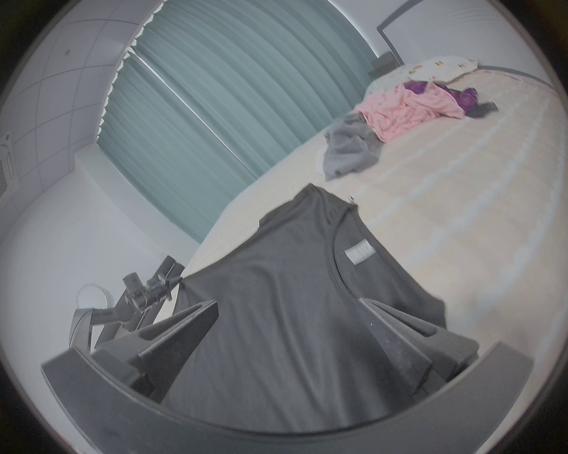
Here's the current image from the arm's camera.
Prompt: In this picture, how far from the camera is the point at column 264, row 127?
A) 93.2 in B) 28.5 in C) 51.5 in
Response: C) 51.5 in

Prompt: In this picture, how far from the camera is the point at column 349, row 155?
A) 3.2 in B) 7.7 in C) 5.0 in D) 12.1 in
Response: D) 12.1 in

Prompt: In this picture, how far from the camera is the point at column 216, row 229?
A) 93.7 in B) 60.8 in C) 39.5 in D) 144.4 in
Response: C) 39.5 in

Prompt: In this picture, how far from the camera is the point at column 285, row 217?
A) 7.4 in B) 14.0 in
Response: B) 14.0 in

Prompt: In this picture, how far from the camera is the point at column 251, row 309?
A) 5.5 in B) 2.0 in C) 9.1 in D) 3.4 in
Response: C) 9.1 in

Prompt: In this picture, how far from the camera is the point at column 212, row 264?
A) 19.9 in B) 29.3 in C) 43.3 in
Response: A) 19.9 in

